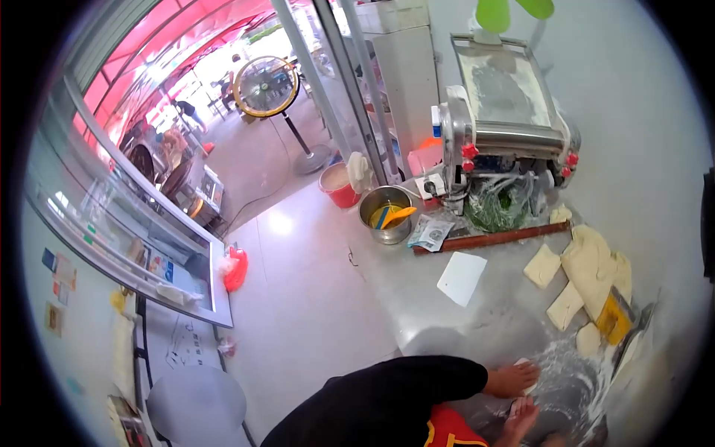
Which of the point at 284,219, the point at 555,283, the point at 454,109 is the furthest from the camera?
the point at 284,219

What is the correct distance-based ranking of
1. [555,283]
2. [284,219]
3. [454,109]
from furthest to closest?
1. [284,219]
2. [555,283]
3. [454,109]

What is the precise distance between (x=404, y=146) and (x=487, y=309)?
98.2 cm

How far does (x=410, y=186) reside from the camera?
2.538 ft

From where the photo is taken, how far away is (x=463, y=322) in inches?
20.86

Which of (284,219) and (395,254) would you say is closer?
(395,254)

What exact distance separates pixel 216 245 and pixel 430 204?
75.95 inches

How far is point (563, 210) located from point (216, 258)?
7.546 feet

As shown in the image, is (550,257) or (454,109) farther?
(550,257)

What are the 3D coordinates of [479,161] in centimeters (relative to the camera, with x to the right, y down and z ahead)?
(31.9, -19.4, 60.3)

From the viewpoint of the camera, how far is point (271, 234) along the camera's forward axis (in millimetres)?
1879

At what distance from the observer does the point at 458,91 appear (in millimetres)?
460

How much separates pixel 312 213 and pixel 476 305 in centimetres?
157.5

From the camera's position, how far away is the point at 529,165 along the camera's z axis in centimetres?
61.8

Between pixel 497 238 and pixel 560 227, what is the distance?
24.9 centimetres

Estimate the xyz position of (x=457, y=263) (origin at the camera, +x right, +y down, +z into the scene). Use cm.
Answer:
(24.5, 10.4, 61.7)

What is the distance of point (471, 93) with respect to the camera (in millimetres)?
476

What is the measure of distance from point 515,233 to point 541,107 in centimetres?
37.2

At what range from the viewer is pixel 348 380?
0.230m

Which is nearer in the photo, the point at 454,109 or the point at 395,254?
the point at 454,109

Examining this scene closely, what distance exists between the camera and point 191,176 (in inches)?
69.43

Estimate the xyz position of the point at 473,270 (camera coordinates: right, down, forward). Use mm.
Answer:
(287, 122, 591)

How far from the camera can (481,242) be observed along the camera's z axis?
608mm
